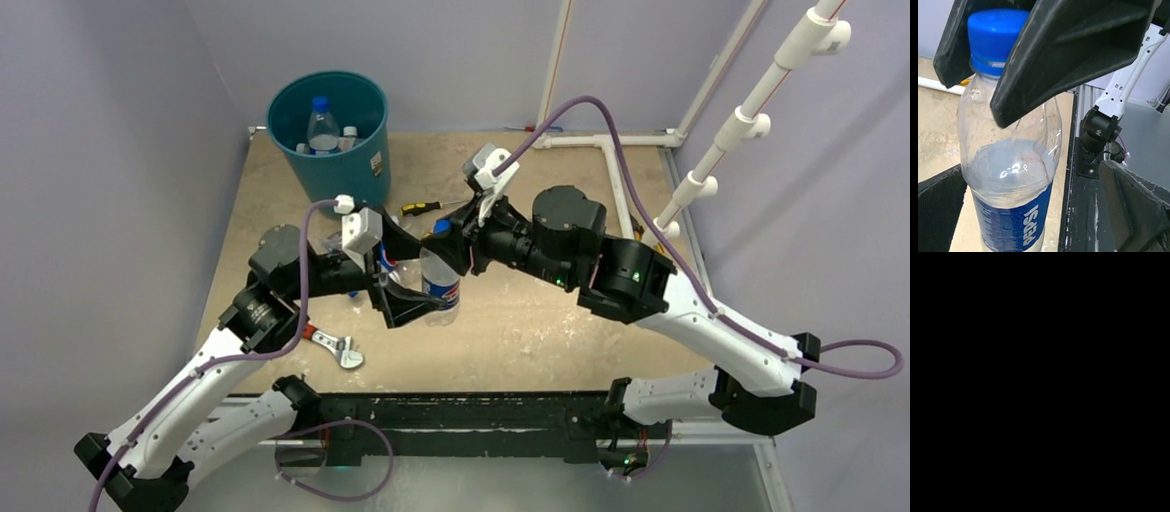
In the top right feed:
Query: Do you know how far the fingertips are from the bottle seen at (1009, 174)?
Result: About 0.042 metres
